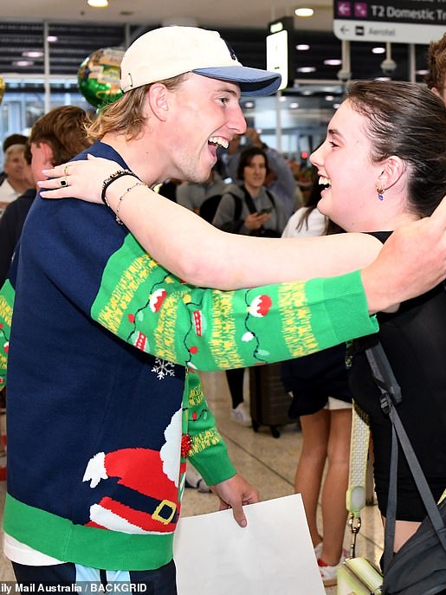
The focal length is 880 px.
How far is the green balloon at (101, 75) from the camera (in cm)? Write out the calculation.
Edge pixels: (99, 49), (99, 110)
Actual span: about 36.0 cm
Apparent span = 110 - 49 = 61 px
Distance from the camera = focal length * actual span / apparent span = 880 * 36.0 / 61 = 519.3 cm
